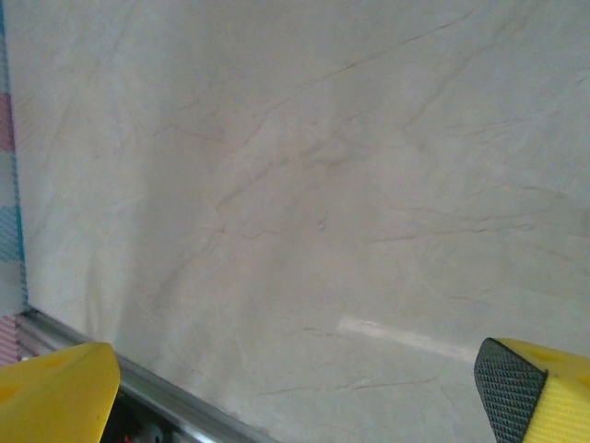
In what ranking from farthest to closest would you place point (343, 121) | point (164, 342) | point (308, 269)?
point (164, 342), point (308, 269), point (343, 121)

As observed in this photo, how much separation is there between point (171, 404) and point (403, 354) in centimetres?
23.5

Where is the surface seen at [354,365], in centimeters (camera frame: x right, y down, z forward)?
(3.8, 8.6, 21.7)

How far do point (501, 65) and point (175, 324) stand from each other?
0.990 ft

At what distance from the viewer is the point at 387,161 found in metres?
0.20

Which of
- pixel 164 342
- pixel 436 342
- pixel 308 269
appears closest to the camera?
pixel 436 342

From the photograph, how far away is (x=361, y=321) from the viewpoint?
0.694ft

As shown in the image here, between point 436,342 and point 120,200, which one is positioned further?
point 120,200

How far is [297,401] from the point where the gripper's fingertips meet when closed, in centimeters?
17.6

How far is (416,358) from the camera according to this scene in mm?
194

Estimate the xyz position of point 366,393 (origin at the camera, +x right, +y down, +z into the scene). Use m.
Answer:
(0.045, 0.101, 0.214)

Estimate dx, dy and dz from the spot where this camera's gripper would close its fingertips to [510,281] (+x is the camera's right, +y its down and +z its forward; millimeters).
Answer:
(99, -8, 72)

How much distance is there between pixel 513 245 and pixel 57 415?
0.18 m

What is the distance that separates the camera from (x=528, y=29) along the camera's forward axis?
153 millimetres

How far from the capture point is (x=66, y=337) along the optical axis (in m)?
0.47

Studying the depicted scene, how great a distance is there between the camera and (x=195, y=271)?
11.73 inches

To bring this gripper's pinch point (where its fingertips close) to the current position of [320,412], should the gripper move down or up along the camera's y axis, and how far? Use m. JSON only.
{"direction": "down", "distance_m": 0.089}

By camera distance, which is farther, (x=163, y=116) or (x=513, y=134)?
(x=163, y=116)

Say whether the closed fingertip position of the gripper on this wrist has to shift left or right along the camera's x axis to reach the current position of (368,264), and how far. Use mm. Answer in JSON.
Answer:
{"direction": "right", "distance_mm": 43}

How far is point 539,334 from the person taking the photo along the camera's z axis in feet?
0.53

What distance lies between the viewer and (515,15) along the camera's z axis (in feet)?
0.51

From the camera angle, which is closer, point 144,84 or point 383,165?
point 383,165

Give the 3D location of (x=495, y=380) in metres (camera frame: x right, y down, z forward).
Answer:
(0.048, 0.037, 0.085)

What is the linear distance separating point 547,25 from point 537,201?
0.240 feet

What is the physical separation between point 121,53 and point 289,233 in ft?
0.81

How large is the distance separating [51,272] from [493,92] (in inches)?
21.11

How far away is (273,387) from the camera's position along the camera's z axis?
0.26 metres
